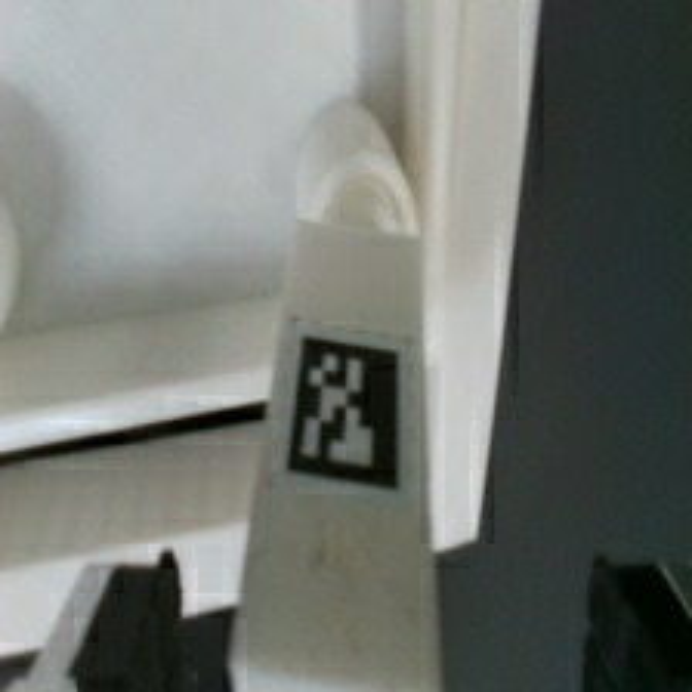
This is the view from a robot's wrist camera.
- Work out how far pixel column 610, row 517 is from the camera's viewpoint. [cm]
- Roughly 23.7 centimeters.
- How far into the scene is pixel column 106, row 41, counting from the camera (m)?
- Roughly 0.134 meters.
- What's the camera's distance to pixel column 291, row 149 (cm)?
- Roughly 15.0 centimeters.
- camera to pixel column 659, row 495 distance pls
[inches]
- Roughly 9.4 inches.
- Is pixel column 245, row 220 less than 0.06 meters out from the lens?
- No.
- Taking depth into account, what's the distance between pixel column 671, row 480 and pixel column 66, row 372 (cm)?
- Roughly 25.8 centimeters.
